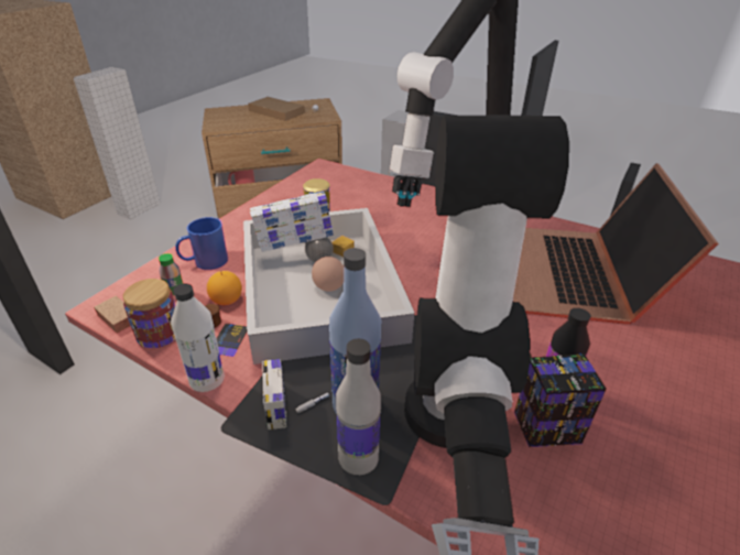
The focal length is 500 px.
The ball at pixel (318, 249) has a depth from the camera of 111.9 centimetres.
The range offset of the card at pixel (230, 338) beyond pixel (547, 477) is 21.3 centimetres.
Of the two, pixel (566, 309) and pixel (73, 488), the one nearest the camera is pixel (566, 309).
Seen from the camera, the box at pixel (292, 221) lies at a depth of 108.2 centimetres.
